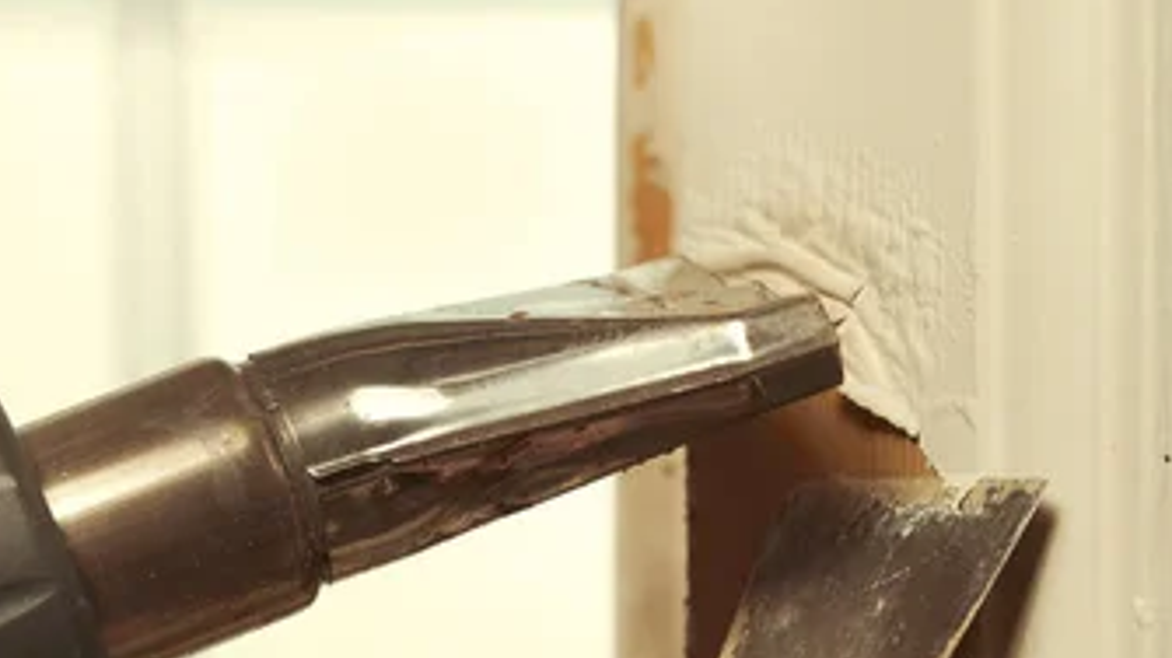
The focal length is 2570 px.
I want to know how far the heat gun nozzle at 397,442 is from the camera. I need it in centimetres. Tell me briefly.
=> The heat gun nozzle at 397,442 sits 33.0 cm from the camera.
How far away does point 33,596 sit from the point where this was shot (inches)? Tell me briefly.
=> Seen from the camera, point 33,596 lies at a depth of 12.5 in.
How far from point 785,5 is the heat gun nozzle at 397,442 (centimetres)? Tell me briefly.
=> The straight-line distance between the heat gun nozzle at 397,442 and point 785,5 is 9.8 cm.
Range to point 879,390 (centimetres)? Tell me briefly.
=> The distance between the lens and point 879,390 is 36.1 cm.
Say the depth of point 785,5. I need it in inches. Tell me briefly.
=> Point 785,5 has a depth from the camera of 14.9 in.
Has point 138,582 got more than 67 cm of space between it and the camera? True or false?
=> false
